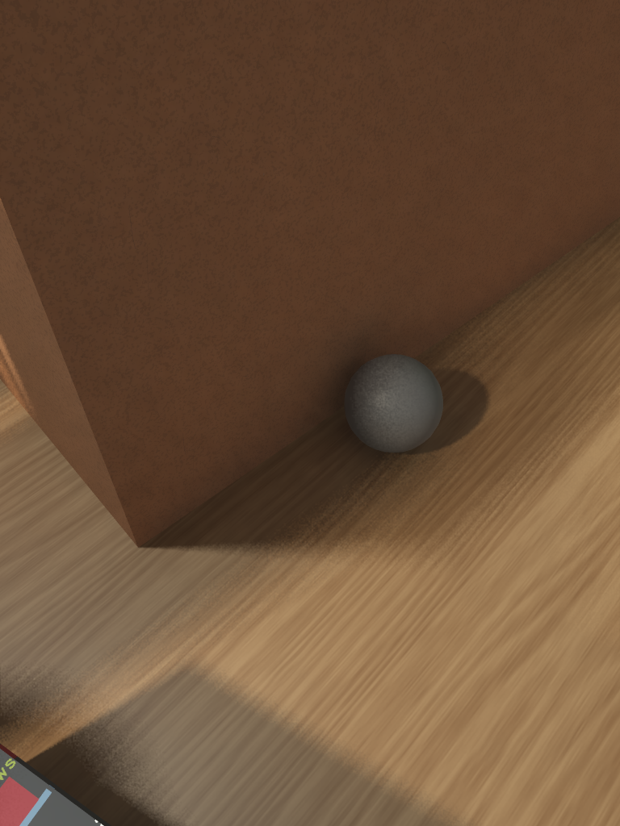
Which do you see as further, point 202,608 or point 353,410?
point 353,410

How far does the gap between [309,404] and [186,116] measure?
0.456ft

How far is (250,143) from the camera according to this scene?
0.187 m

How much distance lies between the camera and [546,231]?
0.344 meters

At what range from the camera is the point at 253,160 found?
19.1 cm

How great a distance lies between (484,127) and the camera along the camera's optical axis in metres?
0.257

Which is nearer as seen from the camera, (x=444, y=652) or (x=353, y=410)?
(x=444, y=652)

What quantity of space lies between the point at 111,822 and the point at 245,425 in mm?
134

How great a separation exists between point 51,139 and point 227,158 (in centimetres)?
5.0

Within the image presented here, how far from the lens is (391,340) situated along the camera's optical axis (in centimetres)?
30.1

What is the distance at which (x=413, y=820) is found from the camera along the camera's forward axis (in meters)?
0.200

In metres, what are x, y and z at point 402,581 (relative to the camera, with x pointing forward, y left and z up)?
(0.250, -0.033, -0.061)

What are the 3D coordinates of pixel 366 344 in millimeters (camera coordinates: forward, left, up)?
(289, -23, 29)

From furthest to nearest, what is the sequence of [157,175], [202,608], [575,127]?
[575,127] > [202,608] > [157,175]

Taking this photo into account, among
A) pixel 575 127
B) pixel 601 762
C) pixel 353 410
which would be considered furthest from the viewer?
pixel 575 127

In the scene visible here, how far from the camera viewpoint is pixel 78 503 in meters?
0.274

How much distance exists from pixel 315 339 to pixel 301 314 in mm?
18

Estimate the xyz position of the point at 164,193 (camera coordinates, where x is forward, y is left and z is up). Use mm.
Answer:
(177, 37, 56)

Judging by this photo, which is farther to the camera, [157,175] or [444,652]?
[444,652]

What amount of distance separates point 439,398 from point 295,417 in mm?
59

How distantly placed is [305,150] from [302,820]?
195 mm

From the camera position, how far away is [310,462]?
28.6 cm

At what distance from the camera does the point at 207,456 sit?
0.844 ft
